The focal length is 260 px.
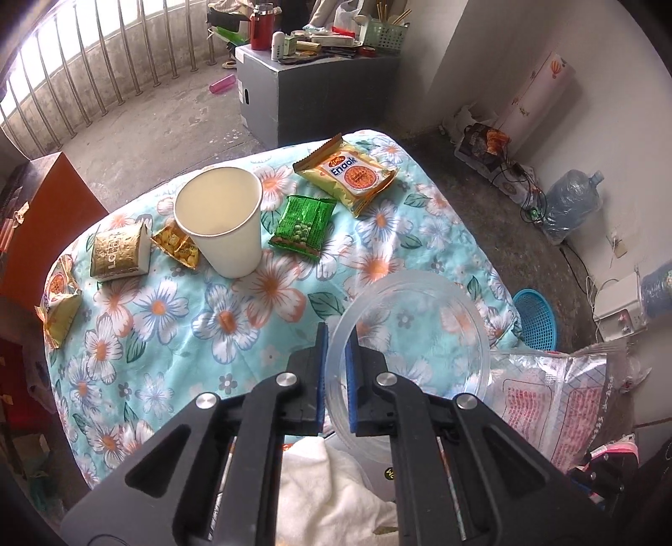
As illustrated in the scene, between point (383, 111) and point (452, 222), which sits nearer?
point (452, 222)

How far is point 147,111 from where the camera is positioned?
1.02 meters

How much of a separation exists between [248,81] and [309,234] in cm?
86.4

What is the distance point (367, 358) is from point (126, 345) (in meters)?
0.24

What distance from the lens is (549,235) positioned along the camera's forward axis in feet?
3.45

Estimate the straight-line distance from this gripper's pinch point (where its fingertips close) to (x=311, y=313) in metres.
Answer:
0.10

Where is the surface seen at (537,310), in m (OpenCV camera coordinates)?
(0.665, 0.144, 0.660)

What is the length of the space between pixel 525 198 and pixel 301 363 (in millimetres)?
1429

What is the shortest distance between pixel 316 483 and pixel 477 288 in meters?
0.26

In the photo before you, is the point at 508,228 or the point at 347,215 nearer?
the point at 347,215

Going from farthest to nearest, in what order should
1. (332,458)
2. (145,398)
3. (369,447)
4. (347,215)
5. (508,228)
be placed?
(508,228) > (347,215) > (145,398) > (332,458) > (369,447)

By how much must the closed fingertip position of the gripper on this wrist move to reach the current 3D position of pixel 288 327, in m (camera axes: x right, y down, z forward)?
(-0.043, 0.018, 0.090)

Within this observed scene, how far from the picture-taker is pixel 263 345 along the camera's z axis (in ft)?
0.69

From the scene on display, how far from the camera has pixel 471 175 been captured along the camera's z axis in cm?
110.9

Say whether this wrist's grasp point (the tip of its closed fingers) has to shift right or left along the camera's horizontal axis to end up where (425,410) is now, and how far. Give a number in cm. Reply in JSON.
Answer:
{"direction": "right", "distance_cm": 2.5}

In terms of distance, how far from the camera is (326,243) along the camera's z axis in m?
0.26

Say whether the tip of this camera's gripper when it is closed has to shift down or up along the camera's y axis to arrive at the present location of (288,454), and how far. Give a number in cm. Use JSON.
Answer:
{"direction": "down", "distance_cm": 8.0}

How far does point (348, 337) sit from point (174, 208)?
0.514 ft

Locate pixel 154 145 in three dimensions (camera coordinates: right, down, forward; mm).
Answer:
(-880, -582, 903)

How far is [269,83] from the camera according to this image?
647 millimetres

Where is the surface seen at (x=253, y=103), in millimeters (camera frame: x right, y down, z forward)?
(-318, -622, 798)

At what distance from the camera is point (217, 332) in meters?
0.21

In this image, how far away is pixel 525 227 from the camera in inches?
41.36

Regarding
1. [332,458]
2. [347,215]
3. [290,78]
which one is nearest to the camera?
[332,458]

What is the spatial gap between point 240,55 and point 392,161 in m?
0.84

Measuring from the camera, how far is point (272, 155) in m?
0.30
